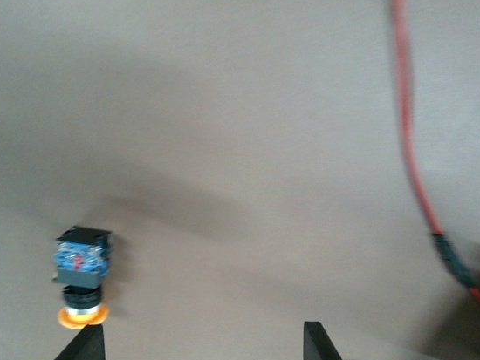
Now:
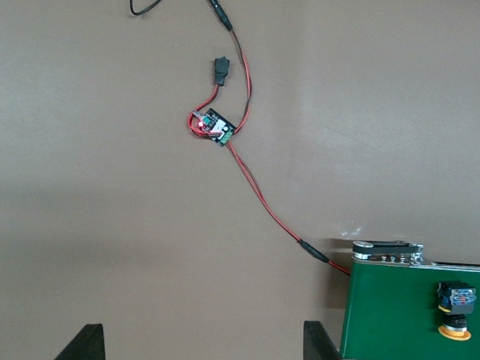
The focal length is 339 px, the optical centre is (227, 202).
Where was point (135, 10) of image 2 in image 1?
out of view
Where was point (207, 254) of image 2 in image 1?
[258, 204]
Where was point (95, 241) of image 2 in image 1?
[49, 107]
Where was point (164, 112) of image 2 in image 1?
out of view
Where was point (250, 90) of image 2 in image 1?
out of view
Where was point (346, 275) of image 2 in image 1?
out of view
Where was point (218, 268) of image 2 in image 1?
[270, 234]
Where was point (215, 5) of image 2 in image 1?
out of view
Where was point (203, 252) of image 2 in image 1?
[253, 197]
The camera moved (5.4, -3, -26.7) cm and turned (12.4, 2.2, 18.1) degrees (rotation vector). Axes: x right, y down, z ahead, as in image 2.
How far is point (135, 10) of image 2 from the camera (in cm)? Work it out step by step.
Same point in image 1: out of view, so can't triangulate
Depth ≈ 47.5 cm
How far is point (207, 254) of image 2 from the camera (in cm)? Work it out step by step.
Same point in image 1: (258, 204)
Lens distortion: small
With the camera's turn undone = (258, 204) rotated by (-12.4, -2.2, -18.1) degrees = (256, 269)
Disparity in x = 256 - 207 = 49 px
Pixels from centre = 256 - 227 = 29 px
Depth = (focal length × move right - pixels from centre × move ahead) / disparity = (339 × 5.4 - 29 × (-26.7)) / 49 = (1830.6 - (-774.3)) / 49 = 2604.9 / 49 = 53.2 cm
